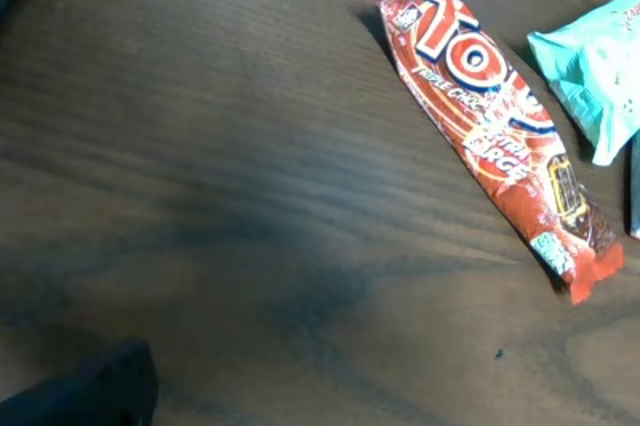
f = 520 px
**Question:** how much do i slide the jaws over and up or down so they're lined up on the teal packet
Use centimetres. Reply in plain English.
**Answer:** That's 11.8 cm right and 0.5 cm up.

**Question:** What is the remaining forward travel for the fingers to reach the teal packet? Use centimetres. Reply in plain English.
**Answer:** I'd say 20.8 cm.

